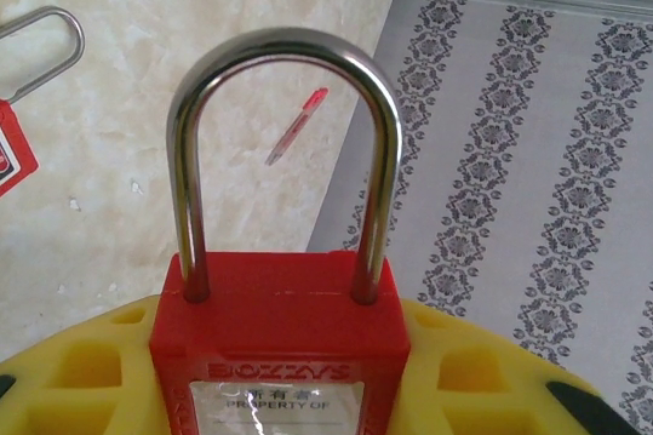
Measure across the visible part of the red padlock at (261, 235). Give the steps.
True span ~ 3.2 cm
Endpoints: (178, 235), (385, 235)
Apparent span = 385 - 178 = 207 px
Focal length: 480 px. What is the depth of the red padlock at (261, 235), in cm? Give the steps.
Distance = focal length * true span / apparent span = 480 * 3.2 / 207 = 7.4 cm
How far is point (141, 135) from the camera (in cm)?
31.6
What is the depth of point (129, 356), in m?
0.070
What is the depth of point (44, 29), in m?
0.231
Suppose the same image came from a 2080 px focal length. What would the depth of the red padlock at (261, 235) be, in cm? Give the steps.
Distance = focal length * true span / apparent span = 2080 * 3.2 / 207 = 32.2 cm
